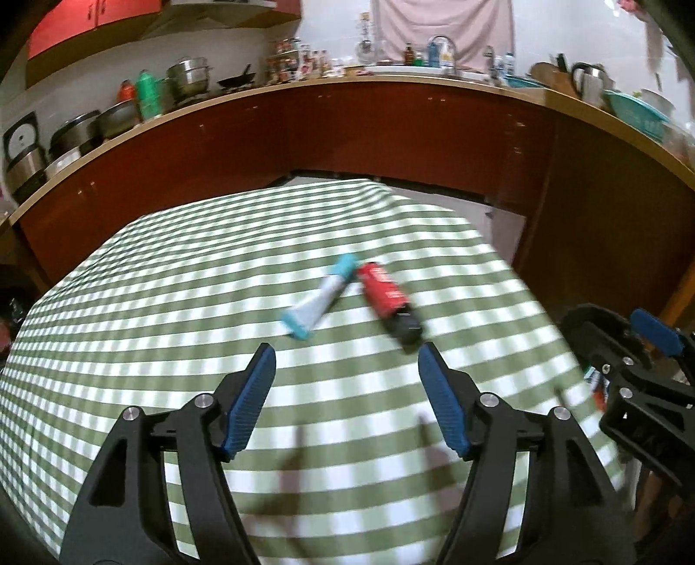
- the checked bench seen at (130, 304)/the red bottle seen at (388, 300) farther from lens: The checked bench.
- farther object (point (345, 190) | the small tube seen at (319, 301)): Point (345, 190).
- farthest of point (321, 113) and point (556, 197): Point (321, 113).
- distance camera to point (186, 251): 0.303 m.
